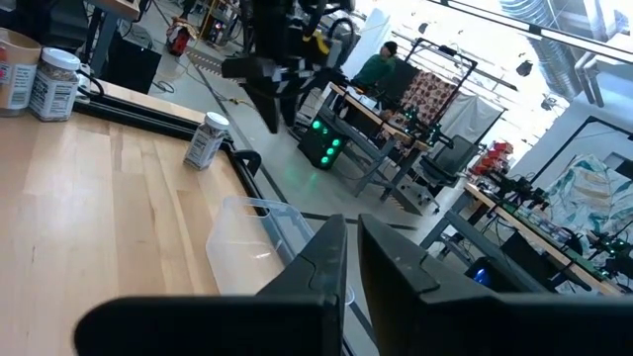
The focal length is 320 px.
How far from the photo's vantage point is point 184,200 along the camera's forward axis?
529 millimetres

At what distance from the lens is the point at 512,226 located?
2.75 m

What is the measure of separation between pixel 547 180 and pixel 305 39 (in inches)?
163.71

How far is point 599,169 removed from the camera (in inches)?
135.51

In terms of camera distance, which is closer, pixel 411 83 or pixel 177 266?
pixel 177 266

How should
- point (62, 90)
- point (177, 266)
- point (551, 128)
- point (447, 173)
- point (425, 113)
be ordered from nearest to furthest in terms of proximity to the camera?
point (177, 266)
point (62, 90)
point (425, 113)
point (447, 173)
point (551, 128)

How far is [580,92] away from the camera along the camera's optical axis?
14.655 feet

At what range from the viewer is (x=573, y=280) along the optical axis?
7.984 feet

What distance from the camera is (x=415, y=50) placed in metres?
3.55

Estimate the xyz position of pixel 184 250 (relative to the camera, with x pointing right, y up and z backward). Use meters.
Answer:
(-0.179, -0.102, -0.439)

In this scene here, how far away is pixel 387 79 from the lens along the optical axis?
3621 millimetres

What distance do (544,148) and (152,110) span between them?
5238 mm

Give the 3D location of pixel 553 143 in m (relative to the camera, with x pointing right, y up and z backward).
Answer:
(3.339, 0.451, -4.470)

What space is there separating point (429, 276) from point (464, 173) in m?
4.81

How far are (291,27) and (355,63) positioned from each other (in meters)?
3.97

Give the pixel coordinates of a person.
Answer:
(381,61)

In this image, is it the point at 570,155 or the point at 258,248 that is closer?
the point at 258,248

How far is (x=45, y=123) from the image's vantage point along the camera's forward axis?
504 mm
